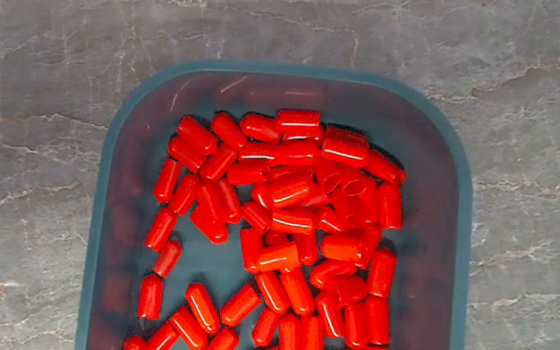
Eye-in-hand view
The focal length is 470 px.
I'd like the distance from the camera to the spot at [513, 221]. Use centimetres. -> About 28.8 cm
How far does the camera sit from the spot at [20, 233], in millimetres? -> About 270 mm
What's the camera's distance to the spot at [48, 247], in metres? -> About 0.271 m
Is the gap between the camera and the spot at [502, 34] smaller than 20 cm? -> No
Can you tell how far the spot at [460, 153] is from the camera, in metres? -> About 0.221 m
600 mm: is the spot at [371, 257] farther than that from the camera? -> No
